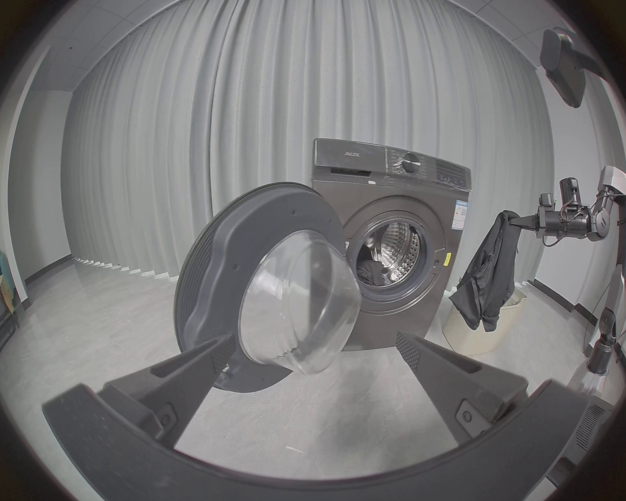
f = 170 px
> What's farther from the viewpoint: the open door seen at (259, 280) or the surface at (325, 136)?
The surface at (325, 136)
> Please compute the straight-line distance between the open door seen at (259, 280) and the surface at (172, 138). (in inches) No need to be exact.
53 in
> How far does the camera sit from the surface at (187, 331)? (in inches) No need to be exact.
7 in
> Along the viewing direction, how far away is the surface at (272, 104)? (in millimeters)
785 mm
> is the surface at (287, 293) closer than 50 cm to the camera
Yes
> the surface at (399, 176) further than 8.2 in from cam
Yes
